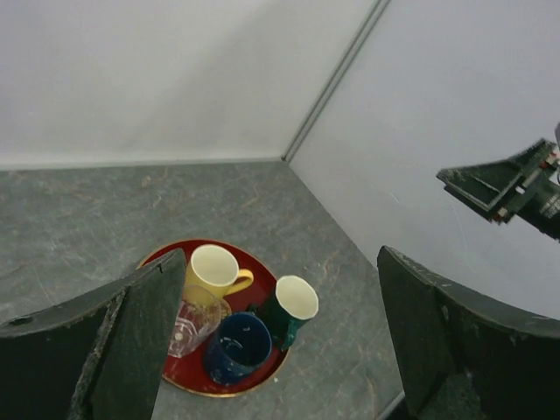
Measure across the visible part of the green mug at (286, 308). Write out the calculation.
Physical span ≈ 7.4 cm
Edge pixels: (271, 292), (302, 326)
Span in pixels = √((302 − 271)² + (326 − 292)²) = 46 px
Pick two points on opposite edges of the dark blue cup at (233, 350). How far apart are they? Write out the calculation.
Physical span ≈ 11.1 cm
Edge pixels: (208, 376), (262, 322)
Span in pixels = √((262 − 208)² + (376 − 322)²) = 76 px
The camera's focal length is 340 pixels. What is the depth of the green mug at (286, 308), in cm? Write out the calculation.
Depth = focal length × physical span / span in pixels = 340 × 7.4 / 46 = 54.7 cm
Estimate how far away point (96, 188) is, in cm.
68.5
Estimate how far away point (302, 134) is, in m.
1.109
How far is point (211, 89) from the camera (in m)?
0.799
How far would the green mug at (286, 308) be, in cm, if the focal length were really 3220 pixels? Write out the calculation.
Depth = focal length × physical span / span in pixels = 3220 × 7.4 / 46 = 518.0 cm
